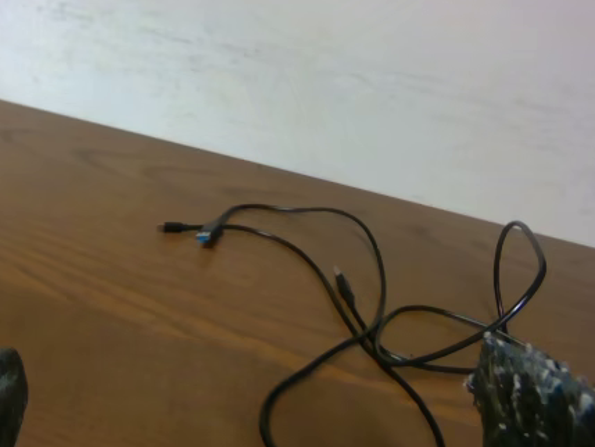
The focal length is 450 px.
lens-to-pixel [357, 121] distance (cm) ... 54.5
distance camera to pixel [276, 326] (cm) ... 35.2
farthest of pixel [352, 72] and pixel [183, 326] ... pixel [352, 72]
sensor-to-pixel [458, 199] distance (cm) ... 57.0
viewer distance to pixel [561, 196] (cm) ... 55.7
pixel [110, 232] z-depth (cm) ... 40.4
